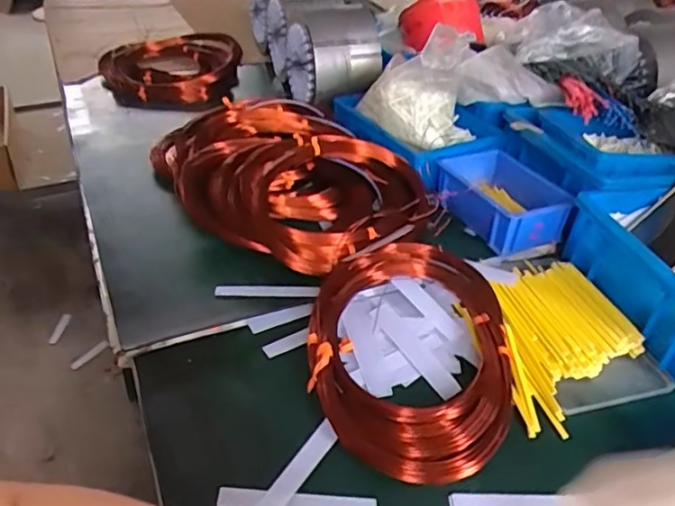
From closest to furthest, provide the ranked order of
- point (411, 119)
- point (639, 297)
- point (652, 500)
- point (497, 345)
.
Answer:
point (652, 500) < point (497, 345) < point (639, 297) < point (411, 119)

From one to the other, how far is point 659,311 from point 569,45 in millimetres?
469

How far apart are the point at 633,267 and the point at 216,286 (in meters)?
0.401

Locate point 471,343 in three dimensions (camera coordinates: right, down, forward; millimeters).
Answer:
(120, 81, 521)

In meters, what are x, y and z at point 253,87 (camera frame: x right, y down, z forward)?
(-0.161, -0.317, 1.099)

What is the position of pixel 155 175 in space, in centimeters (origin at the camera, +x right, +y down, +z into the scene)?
(-24.0, -10.2, 75.1)

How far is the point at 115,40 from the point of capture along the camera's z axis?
1.253m

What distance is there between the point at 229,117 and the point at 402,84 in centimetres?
22.6

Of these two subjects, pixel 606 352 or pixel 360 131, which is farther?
pixel 360 131

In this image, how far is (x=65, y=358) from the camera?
1533mm

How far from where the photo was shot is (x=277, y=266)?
0.591 meters

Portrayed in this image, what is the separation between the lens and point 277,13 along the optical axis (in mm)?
1001

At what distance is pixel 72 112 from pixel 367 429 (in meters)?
0.814

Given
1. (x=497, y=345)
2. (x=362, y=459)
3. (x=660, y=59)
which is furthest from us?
(x=660, y=59)

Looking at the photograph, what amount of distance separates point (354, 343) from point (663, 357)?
0.271m

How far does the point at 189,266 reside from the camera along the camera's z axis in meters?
0.610

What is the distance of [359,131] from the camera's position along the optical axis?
2.663ft

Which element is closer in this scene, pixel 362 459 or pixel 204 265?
pixel 362 459

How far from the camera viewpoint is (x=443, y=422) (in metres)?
0.454

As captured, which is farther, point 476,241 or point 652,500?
point 476,241

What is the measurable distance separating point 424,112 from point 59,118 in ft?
5.780

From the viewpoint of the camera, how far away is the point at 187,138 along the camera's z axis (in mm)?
756

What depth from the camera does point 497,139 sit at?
761 mm
